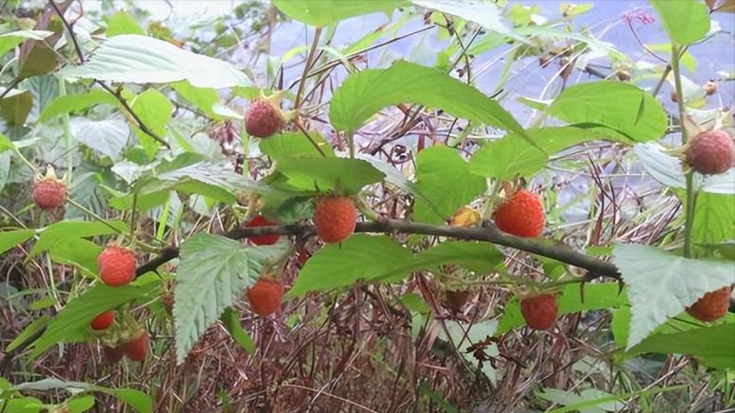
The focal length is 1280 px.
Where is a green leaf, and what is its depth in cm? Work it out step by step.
Location: (414, 91)
Opposite edges: (336, 91), (521, 126)
Span in the image = √((521 - 336)² + (126 - 91)²) = 188 px
True span ≈ 5.5 cm
Distance from the camera = focal length × true span / span in the image = 1280 × 5.5 / 188 = 37.4 cm
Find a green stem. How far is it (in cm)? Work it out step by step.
Location: (684, 139)
Opposite edges: (676, 44), (691, 255)
Span in the image = √((691 - 676)² + (255 - 44)²) = 212 px
True span ≈ 6.3 cm
Distance from the camera = focal length × true span / span in the image = 1280 × 6.3 / 212 = 38.0 cm
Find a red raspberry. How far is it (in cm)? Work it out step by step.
Location: (521, 215)
Opposite edges: (494, 217), (543, 213)
Span in the image = √((543 - 494)² + (217 - 213)²) = 49 px
True span ≈ 1.6 cm
Distance from the camera = focal length × true span / span in the image = 1280 × 1.6 / 49 = 41.8 cm
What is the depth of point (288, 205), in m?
0.417
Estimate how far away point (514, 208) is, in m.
0.412
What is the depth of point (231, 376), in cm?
61.1
